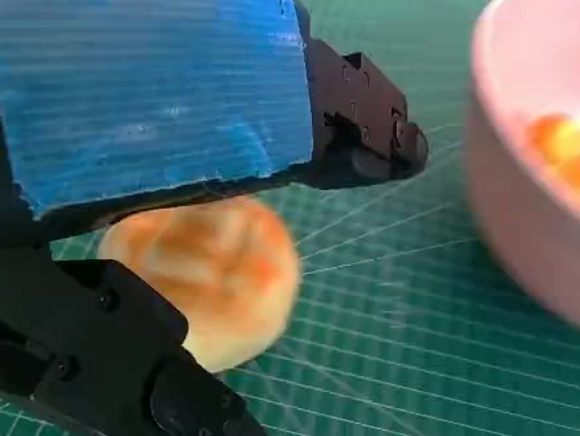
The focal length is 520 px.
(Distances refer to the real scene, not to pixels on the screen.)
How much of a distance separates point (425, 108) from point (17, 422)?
0.27 metres

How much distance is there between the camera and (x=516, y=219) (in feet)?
0.57

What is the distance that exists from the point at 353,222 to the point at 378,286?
0.04 metres

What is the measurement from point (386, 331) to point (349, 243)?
0.162ft

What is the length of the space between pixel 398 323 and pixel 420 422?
0.147ft

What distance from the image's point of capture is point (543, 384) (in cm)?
21.1

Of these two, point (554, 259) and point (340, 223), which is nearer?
point (554, 259)

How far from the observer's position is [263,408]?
199 millimetres

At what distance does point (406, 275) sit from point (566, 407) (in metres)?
0.09

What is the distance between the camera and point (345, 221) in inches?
10.38

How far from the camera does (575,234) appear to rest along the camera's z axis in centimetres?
15.1

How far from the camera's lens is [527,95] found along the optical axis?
0.25 m

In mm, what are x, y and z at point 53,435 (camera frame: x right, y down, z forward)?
(-86, 79, 187)

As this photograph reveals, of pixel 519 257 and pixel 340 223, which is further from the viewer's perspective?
pixel 340 223

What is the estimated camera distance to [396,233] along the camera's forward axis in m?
0.26

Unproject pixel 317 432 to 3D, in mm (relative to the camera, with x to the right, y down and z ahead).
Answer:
(11, 82, 194)

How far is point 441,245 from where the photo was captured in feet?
0.84

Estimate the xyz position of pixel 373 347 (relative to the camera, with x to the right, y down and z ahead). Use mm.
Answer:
(36, 56, 219)

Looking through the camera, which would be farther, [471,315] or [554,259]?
[471,315]

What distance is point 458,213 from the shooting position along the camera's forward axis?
10.72 inches

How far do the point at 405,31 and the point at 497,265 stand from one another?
0.673ft
